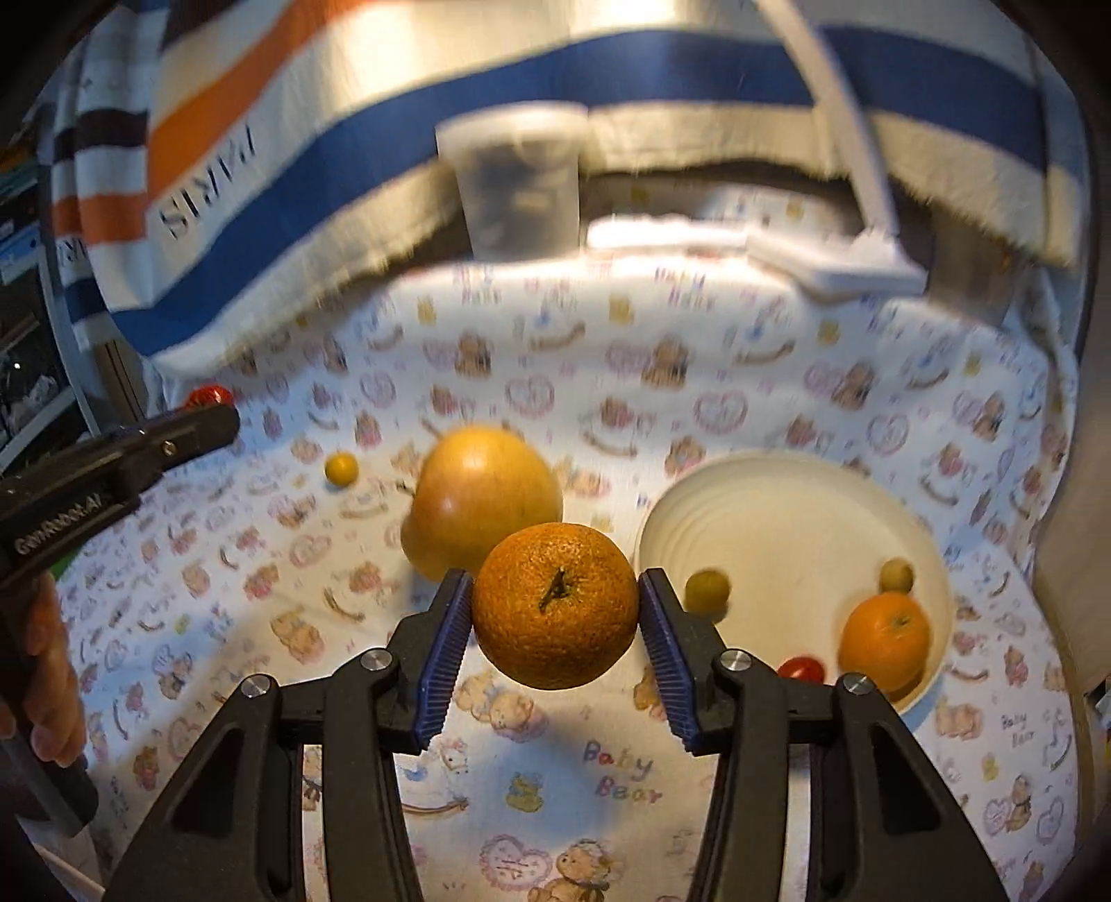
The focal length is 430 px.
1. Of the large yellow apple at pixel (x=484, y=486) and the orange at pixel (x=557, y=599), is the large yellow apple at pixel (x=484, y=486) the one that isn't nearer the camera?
yes
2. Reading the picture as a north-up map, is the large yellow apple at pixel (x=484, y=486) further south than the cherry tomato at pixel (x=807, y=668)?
no
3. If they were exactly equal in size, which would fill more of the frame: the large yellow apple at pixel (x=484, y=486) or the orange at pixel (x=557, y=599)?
the orange
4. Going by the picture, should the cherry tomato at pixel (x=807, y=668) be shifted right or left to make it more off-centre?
right
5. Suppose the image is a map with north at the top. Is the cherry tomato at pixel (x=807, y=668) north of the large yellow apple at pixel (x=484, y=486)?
no
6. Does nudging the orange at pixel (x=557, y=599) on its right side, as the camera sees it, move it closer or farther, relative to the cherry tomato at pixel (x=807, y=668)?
farther
